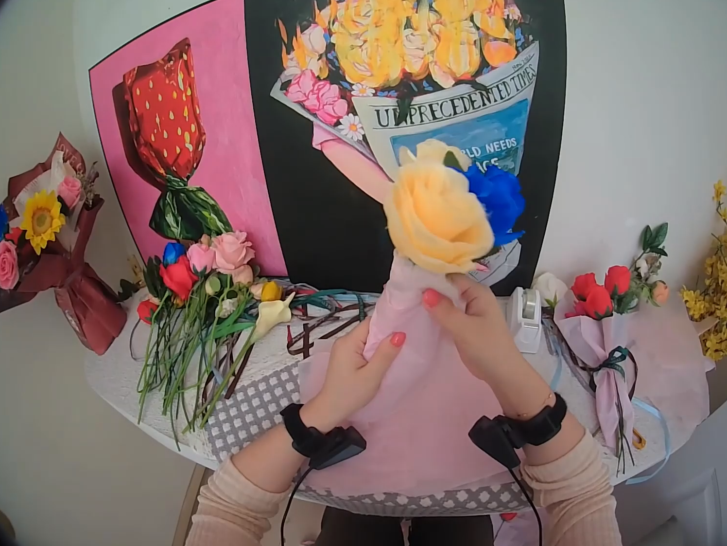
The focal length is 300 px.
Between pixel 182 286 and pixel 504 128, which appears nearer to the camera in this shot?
pixel 504 128

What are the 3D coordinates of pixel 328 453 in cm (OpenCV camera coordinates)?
(-4.3, 20.6, 29.7)

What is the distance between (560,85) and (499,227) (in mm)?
316

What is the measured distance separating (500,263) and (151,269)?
686 millimetres

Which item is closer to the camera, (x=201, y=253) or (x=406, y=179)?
(x=406, y=179)

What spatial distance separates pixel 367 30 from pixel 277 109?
0.18m

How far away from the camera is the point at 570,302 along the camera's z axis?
0.47 meters

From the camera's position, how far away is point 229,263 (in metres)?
0.50

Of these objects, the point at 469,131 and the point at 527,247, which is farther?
the point at 527,247

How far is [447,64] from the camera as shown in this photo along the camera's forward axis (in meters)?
0.31

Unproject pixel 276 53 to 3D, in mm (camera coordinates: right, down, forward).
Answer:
(-133, -315, 336)

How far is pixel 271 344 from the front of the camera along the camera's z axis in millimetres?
491

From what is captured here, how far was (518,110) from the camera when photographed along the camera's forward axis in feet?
1.08

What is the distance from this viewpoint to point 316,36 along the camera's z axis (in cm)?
31.4

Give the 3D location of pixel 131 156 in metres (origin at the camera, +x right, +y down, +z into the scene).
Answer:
(-0.511, -0.245, 0.470)

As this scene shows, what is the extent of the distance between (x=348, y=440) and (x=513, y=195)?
30.0 centimetres

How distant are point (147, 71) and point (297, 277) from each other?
0.53m

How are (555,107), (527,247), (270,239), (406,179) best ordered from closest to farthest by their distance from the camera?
(406,179), (555,107), (527,247), (270,239)

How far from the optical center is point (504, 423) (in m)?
0.24

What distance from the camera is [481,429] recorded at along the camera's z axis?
0.25 metres

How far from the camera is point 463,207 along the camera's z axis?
15.4 centimetres

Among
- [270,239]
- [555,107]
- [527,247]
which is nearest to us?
[555,107]

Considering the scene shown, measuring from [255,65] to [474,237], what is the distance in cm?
41.9
